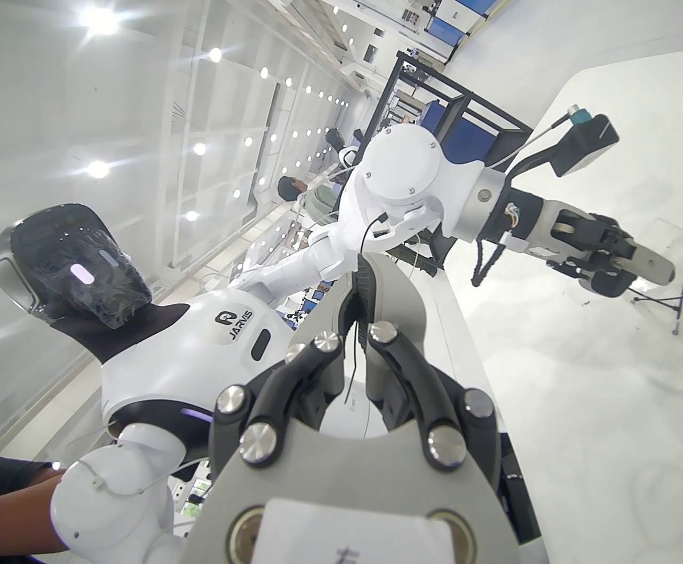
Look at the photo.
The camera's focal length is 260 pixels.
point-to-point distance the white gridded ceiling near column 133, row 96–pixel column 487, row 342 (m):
4.452
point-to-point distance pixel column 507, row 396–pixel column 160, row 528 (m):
0.521
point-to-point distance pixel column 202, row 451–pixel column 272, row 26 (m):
6.332
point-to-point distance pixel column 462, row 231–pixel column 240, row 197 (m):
6.522
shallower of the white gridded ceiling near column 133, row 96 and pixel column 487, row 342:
pixel column 487, row 342
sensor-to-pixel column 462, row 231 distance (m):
0.252
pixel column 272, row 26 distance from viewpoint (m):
4.381
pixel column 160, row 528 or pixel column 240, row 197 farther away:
pixel column 240, row 197
